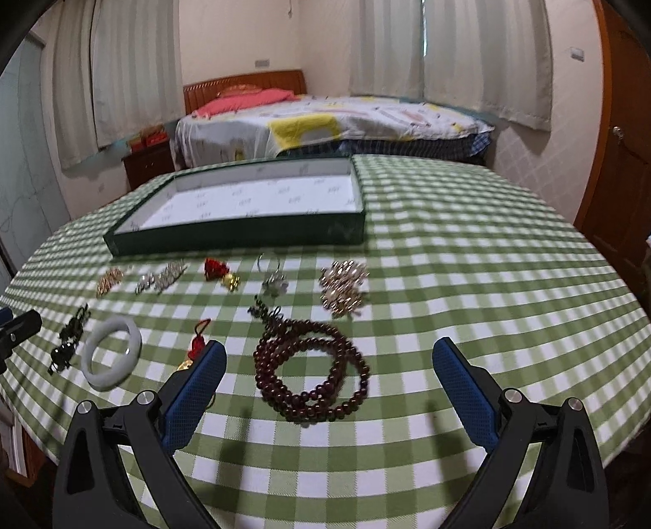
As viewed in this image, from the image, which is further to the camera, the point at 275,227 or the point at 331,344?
the point at 275,227

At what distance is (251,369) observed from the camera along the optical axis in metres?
0.147

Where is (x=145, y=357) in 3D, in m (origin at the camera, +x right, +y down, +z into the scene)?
(-0.135, 0.069, 0.149)

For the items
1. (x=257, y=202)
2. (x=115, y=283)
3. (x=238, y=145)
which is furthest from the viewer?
(x=238, y=145)

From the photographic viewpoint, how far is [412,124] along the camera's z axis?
0.905m

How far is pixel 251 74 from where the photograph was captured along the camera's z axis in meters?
2.093

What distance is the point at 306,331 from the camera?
0.551 ft

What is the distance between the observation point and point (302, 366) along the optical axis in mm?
148

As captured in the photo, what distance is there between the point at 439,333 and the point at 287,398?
0.108 meters

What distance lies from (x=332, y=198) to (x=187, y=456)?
1.040 ft

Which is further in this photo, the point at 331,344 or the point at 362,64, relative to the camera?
the point at 362,64

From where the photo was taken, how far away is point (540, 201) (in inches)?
13.65

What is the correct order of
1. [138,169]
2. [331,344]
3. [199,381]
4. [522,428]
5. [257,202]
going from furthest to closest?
[138,169], [257,202], [331,344], [199,381], [522,428]

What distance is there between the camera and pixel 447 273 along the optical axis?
0.682ft

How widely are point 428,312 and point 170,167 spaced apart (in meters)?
2.371

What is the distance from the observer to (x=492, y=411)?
0.197ft

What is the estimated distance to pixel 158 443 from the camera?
0.149 ft

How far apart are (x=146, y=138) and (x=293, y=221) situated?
7.726 ft

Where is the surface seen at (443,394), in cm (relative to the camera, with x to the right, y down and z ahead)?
(6.9, 7.5, 12.4)

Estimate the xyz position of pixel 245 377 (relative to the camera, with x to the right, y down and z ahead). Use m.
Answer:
(-0.049, 0.069, 0.141)

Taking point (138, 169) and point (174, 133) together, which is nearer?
point (138, 169)

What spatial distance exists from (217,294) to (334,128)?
656mm

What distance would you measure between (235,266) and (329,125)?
0.608 meters
